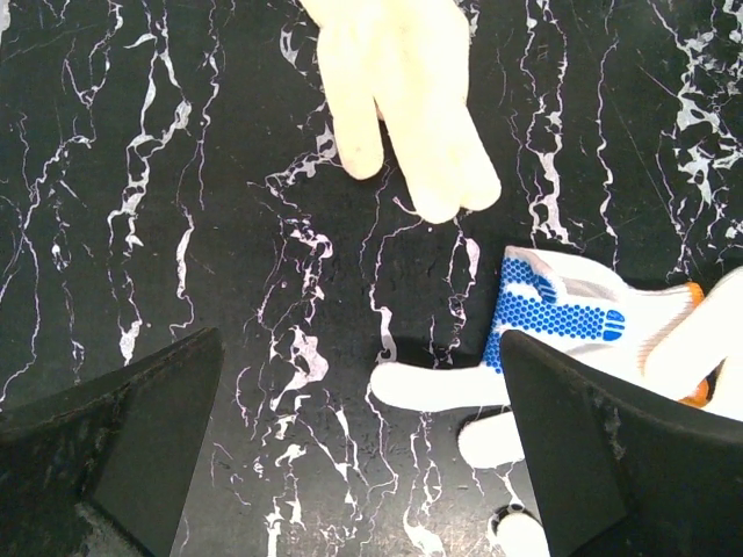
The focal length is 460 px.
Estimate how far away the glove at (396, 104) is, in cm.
30.4
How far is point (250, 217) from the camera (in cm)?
31.5
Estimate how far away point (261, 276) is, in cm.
31.2
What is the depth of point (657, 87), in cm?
30.4
